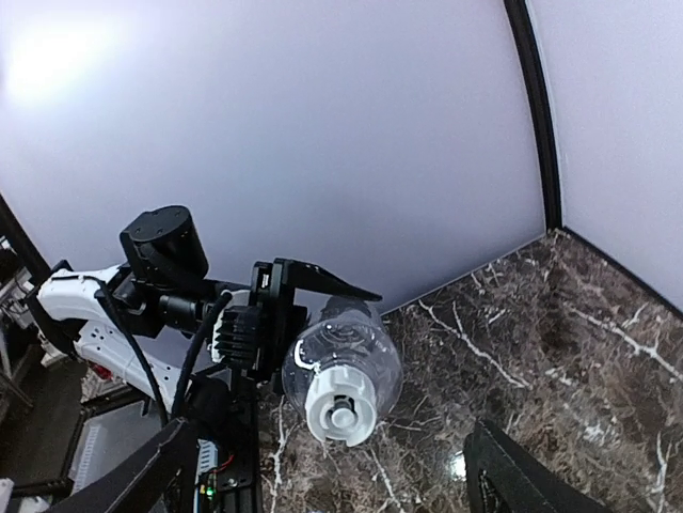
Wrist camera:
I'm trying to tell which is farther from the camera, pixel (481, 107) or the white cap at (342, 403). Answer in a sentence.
Pixel (481, 107) is farther.
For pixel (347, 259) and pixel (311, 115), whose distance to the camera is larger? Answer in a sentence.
Pixel (347, 259) is deeper.
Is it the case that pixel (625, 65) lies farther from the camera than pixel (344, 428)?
yes
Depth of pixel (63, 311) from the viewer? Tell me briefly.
0.410 m or so.
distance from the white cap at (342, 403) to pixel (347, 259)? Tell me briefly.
Best guess: 0.532 m.
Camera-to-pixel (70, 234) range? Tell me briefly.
0.550 m, roughly.
